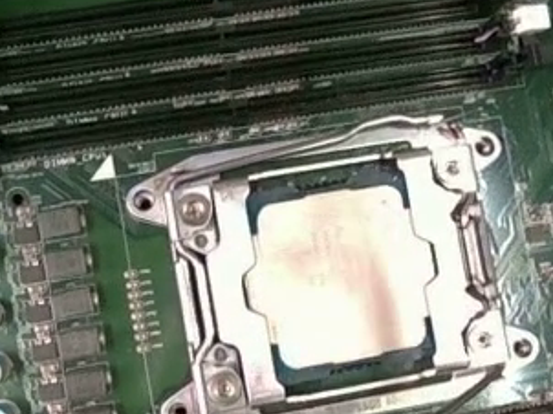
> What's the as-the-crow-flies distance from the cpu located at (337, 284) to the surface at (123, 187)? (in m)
about 0.061 m
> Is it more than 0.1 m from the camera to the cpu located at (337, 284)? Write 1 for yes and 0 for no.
1
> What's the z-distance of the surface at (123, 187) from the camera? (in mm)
about 191 mm
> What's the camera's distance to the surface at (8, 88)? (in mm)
about 189 mm
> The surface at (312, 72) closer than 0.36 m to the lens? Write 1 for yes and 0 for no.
1
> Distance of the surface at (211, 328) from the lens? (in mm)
about 185 mm
